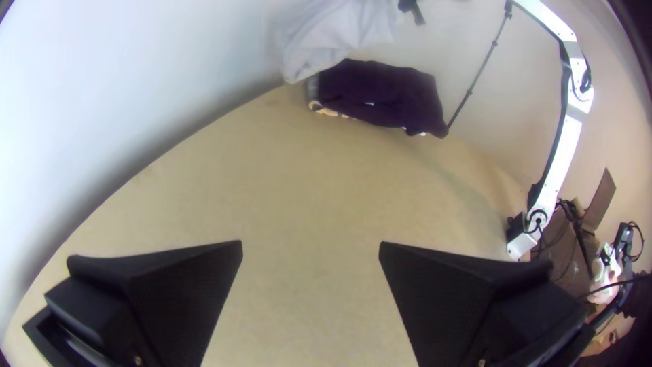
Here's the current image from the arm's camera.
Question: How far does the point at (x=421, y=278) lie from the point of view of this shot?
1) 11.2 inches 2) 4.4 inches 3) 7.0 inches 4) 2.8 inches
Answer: 4

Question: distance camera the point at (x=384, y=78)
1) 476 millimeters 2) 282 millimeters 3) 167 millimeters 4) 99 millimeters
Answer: 1

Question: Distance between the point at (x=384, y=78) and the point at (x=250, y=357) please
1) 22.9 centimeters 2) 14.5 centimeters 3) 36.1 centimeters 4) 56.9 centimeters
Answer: 4

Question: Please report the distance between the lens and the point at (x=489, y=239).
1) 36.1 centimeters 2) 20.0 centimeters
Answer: 1

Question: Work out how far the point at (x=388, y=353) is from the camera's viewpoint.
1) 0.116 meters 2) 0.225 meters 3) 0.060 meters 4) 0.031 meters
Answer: 2

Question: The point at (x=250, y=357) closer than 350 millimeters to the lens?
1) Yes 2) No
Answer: 1

